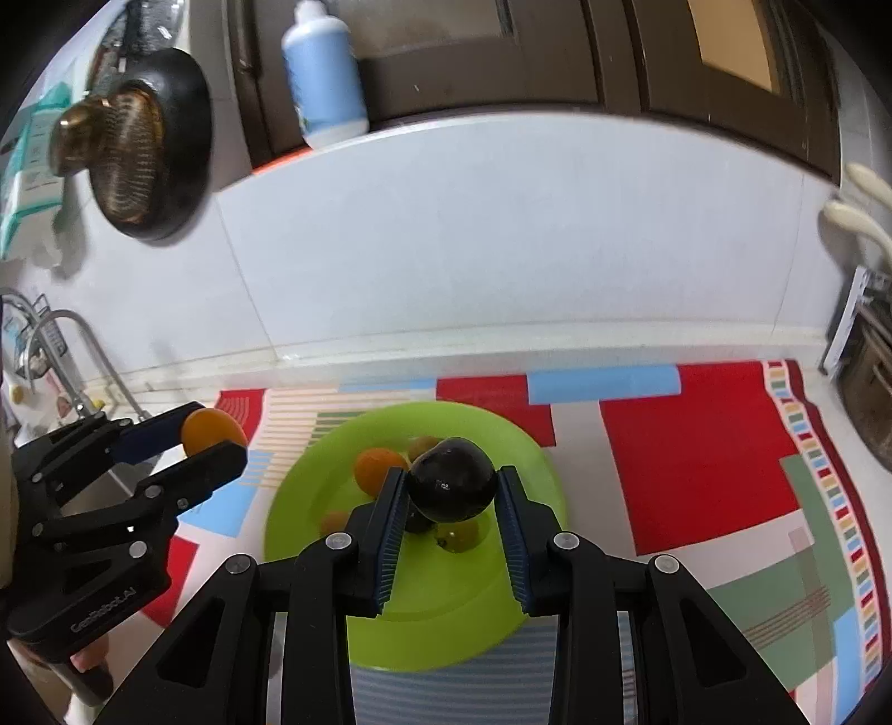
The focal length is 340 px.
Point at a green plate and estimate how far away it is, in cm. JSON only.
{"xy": [450, 608], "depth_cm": 17.6}
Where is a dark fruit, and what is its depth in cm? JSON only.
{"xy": [450, 484], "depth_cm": 10.3}
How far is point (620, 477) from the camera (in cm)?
23.5
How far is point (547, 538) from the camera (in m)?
0.075
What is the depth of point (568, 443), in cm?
26.9
